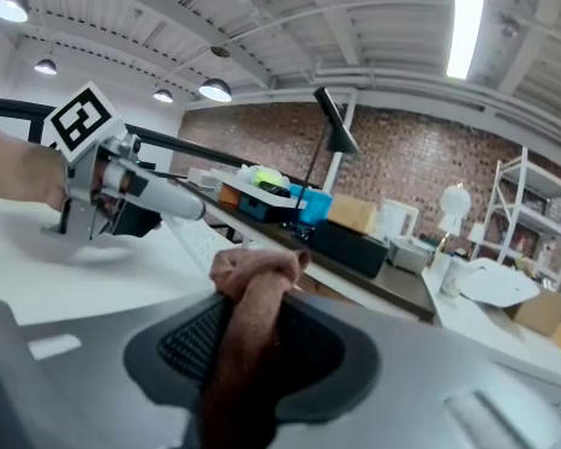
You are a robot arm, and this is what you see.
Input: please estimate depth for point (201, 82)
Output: 3.49 meters or so.
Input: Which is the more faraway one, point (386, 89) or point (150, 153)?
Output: Point (150, 153) is farther.
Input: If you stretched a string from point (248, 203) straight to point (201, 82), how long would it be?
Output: Roughly 4.88 meters.
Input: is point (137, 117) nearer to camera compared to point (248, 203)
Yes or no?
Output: no
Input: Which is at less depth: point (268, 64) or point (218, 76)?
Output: point (268, 64)
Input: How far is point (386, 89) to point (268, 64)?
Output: About 2.13 meters, straight-line.
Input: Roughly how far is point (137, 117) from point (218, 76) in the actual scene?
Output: Roughly 2.78 meters in a straight line.
